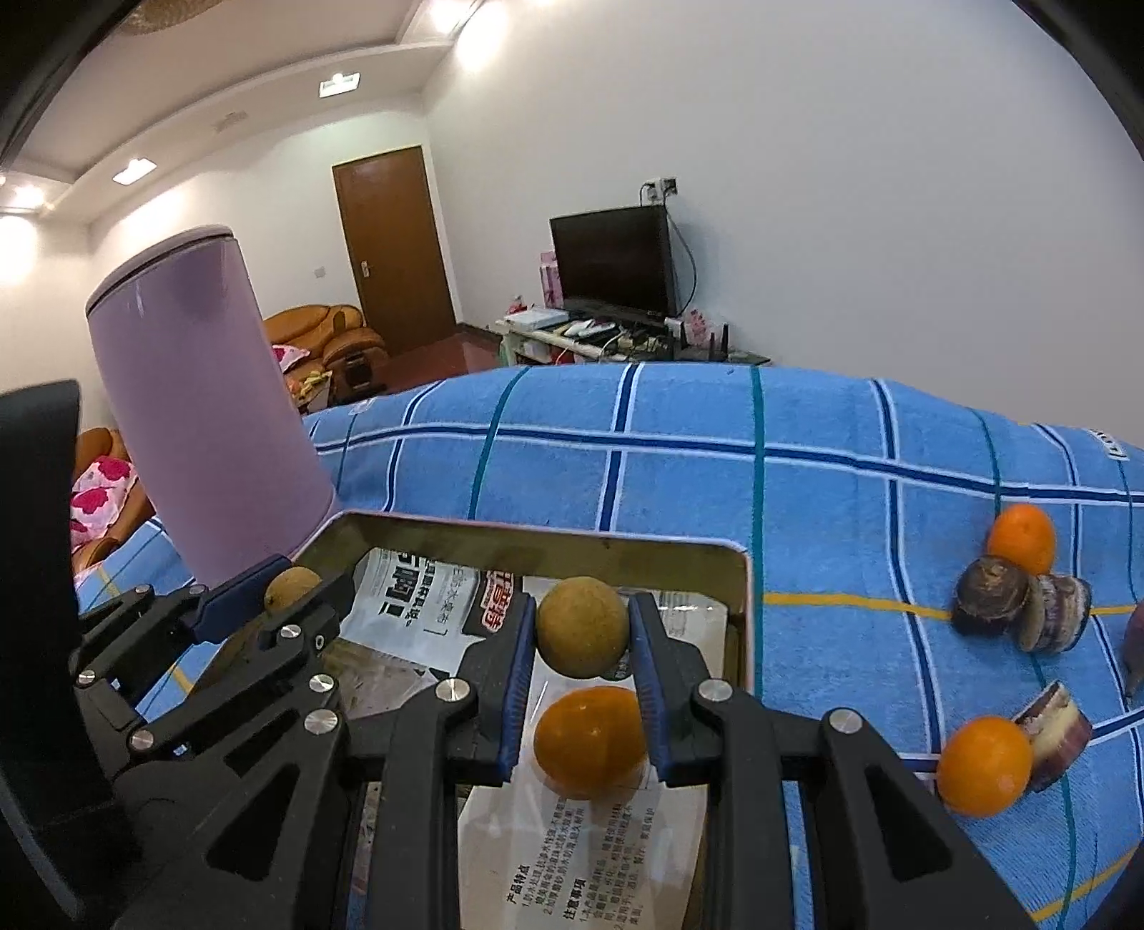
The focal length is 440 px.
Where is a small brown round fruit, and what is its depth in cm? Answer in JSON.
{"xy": [581, 618], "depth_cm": 11.1}
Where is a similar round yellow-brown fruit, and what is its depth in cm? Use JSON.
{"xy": [590, 737], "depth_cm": 11.7}
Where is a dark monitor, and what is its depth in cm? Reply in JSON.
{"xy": [613, 256], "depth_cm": 161.5}
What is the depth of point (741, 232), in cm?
121.2
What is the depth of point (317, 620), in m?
0.125
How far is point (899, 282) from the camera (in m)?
0.843
